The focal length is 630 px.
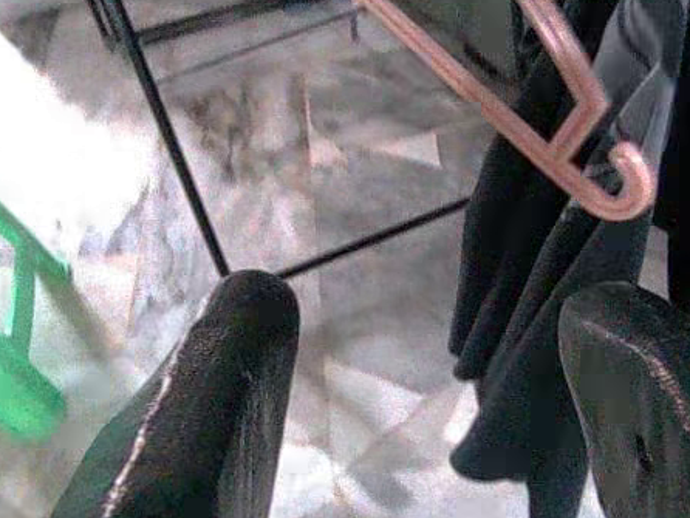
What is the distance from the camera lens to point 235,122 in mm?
1258

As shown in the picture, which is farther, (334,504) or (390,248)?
(390,248)

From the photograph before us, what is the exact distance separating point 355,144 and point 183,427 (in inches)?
45.65

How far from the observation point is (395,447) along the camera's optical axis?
2.707 feet

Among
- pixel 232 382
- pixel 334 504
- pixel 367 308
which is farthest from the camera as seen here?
pixel 367 308

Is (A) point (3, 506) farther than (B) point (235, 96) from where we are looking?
No

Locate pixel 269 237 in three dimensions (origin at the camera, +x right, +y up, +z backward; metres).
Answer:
(-0.123, 0.035, -1.065)

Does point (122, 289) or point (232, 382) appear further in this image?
point (122, 289)

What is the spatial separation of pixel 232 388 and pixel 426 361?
0.852m

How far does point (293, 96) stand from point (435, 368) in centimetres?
67.7

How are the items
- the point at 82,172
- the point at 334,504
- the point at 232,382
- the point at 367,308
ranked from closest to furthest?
1. the point at 232,382
2. the point at 334,504
3. the point at 367,308
4. the point at 82,172

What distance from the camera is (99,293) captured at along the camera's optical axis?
102.7cm

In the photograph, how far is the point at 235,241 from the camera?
1065 mm

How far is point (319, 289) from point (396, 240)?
157 mm

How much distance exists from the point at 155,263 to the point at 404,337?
434 millimetres

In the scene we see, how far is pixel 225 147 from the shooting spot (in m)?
1.215

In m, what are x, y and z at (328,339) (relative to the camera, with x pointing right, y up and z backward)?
(-0.022, -0.119, -0.930)

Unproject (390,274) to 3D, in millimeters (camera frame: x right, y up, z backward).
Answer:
(74, -25, -995)

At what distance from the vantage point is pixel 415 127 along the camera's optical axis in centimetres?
122.0

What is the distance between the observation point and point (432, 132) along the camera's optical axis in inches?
47.70

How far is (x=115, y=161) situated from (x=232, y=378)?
1.251 meters

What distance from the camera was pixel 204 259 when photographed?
41.57 inches

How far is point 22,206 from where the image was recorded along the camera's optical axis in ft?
3.829
